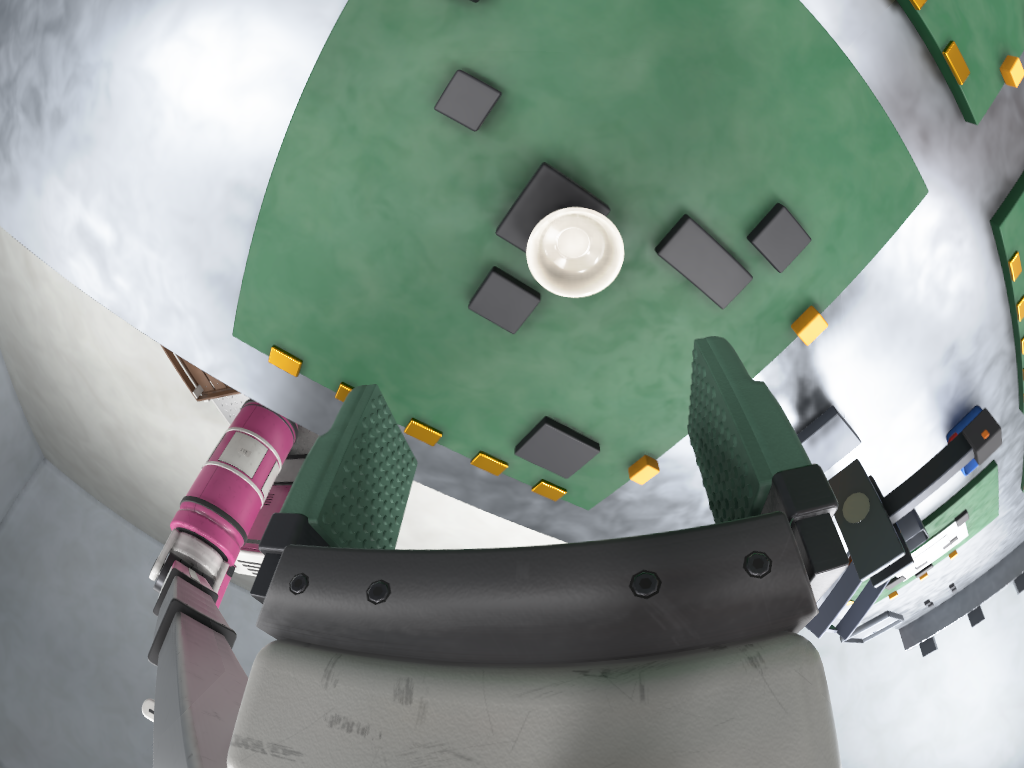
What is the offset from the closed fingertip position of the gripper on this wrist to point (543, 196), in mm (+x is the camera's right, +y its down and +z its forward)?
(12, -130, 126)

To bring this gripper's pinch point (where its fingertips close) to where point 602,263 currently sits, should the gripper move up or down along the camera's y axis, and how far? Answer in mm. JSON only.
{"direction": "up", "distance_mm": 86}

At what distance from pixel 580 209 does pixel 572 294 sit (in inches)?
2.22

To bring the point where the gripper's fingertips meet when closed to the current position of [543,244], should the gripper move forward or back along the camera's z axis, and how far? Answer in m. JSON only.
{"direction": "forward", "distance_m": 0.132}

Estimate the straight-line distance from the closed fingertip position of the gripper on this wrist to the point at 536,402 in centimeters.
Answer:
25.3

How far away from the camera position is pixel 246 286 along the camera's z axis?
1.051 ft

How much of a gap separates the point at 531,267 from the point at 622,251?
57mm

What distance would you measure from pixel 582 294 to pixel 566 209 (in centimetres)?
5.7

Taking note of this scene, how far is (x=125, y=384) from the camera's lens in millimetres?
1657

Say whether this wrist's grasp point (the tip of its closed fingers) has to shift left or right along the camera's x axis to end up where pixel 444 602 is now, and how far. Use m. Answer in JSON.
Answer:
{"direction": "left", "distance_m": 0.019}

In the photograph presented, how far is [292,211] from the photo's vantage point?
0.278 m

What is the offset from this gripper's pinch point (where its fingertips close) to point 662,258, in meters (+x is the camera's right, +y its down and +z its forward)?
(0.098, -0.096, 0.147)

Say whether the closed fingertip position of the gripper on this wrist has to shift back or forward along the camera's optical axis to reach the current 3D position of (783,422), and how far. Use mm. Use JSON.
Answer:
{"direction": "back", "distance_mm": 51}

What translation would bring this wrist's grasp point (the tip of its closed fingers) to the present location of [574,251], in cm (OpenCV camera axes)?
(3.3, -9.5, 13.8)

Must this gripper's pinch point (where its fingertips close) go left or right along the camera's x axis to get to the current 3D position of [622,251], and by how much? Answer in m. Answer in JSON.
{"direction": "right", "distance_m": 0.059}

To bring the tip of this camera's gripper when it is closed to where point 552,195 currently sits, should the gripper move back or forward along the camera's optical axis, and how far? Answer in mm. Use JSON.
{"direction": "forward", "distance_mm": 125}

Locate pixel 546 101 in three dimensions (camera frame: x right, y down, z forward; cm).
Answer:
(2.2, -17.8, 22.6)

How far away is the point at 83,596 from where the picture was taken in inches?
84.66

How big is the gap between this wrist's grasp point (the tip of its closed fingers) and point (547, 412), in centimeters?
26.1

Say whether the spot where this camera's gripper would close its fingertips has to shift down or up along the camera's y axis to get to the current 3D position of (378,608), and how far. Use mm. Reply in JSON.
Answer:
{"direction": "down", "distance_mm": 29}
